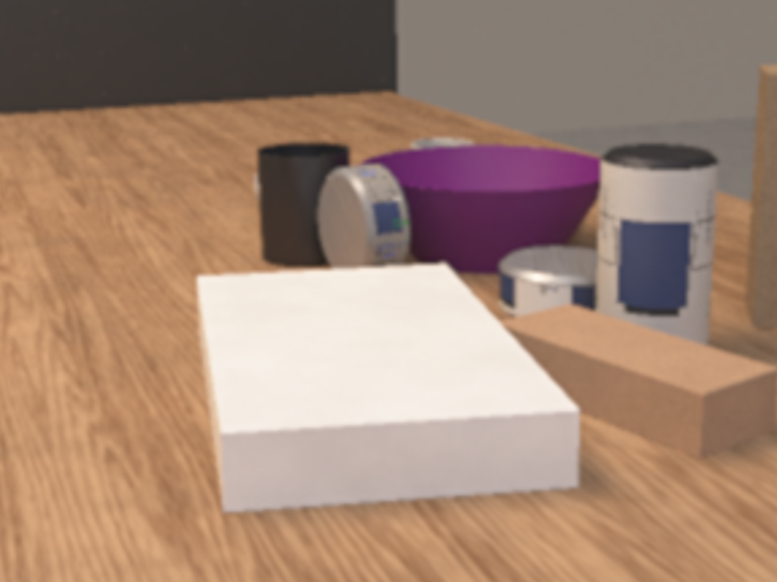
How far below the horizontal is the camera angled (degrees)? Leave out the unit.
16
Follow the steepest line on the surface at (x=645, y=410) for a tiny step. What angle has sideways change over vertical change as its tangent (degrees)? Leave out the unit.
0
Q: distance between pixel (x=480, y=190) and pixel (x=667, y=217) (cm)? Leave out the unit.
35.2
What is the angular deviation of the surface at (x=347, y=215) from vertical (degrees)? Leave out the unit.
0
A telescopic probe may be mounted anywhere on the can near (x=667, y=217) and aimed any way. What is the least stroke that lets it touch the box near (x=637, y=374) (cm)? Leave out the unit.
1.9
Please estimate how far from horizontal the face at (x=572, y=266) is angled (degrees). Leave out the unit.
1
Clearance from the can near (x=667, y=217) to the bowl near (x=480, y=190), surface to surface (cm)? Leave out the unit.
11.2
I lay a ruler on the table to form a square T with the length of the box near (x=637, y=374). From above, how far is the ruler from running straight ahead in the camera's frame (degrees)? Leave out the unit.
51
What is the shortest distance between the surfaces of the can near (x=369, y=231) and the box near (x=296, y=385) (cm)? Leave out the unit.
6.6
